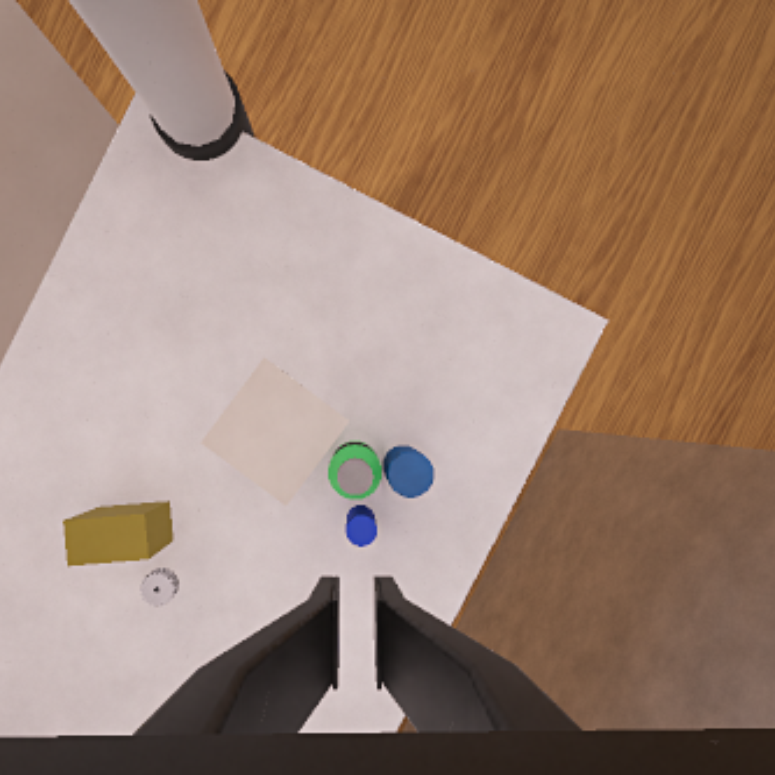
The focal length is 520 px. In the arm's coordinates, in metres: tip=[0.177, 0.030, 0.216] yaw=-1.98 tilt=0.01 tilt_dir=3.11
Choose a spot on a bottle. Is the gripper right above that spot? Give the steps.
Bottle: at (354, 471)
Where the gripper would land: (354, 474)
Offset right in the image ≈ 0.001 m
Offset up in the image ≈ 0.003 m
Image right, in the arm's axes = (cos(yaw), sin(yaw)) = (cos(-1.98), sin(-1.98)) = (-0.398, -0.917)
Image up, in the arm's axes = (-sin(yaw), cos(yaw)) = (0.917, -0.398)
Move = offset right * image right + offset up * image up = 0.001 * (-0.398, -0.917) + 0.003 * (0.917, -0.398) = (0.002, -0.002) m
Goal = tip + move = (0.177, 0.030) + (0.002, -0.002) = (0.179, 0.028) m
Length of the move = sqrt(0.002^2 + (-0.002)^2) = 0.003 m
Lined up (within 0.02 m)? 0.003 < 0.02, so yes
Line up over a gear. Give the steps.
Gear: at (159, 587)
Where the gripper would land: (354, 474)
Offset right in the image ≈ -0.194 m
Offset up in the image ≈ -0.120 m
Image right, in the arm's axes = (cos(yaw), sin(yaw)) = (cos(-1.98), sin(-1.98)) = (-0.398, -0.917)
Image up, in the arm's axes = (-sin(yaw), cos(yaw)) = (0.917, -0.398)
Move = offset right * image right + offset up * image up = -0.194 * (-0.398, -0.917) + (-0.120) * (0.917, -0.398) = (-0.033, 0.226) m
Goal = tip + move = (0.177, 0.030) + (-0.033, 0.226) = (0.144, 0.256) m
Length of the move = sqrt((-0.033)^2 + 0.226^2) = 0.228 m
Lined up already (within 0.02 m)? 0.228 >= 0.02, so no
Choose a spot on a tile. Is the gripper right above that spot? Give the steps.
Tile: at (275, 431)
Where the gripper would land: (354, 474)
Offset right in the image ≈ -0.078 m
Offset up in the image ≈ 0.032 m
Image right, in the arm's axes = (cos(yaw), sin(yaw)) = (cos(-1.98), sin(-1.98)) = (-0.398, -0.917)
Image up, in the arm's axes = (-sin(yaw), cos(yaw)) = (0.917, -0.398)
Move = offset right * image right + offset up * image up = -0.078 * (-0.398, -0.917) + 0.032 * (0.917, -0.398) = (0.060, 0.059) m
Goal = tip + move = (0.177, 0.030) + (0.060, 0.059) = (0.237, 0.089) m
Length of the move = sqrt(0.060^2 + 0.059^2) = 0.084 m
Lined up (within 0.02 m)? 0.084 >= 0.02, so no
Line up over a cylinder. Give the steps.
Cylinder: at (408, 471)
Where the gripper would land: (354, 474)
Offset right in the image ≈ 0.048 m
Offset up in the image ≈ 0.000 m
Image right, in the arm's axes = (cos(yaw), sin(yaw)) = (cos(-1.98), sin(-1.98)) = (-0.398, -0.917)
Image up, in the arm's axes = (-sin(yaw), cos(yaw)) = (0.917, -0.398)
Move = offset right * image right + offset up * image up = 0.048 * (-0.398, -0.917) + 0.000 * (0.917, -0.398) = (-0.019, -0.044) m
Goal = tip + move = (0.177, 0.030) + (-0.019, -0.044) = (0.158, -0.014) m
Length of the move = sqrt((-0.019)^2 + (-0.044)^2) = 0.048 m
Lined up already (within 0.02 m)? 0.048 >= 0.02, so no
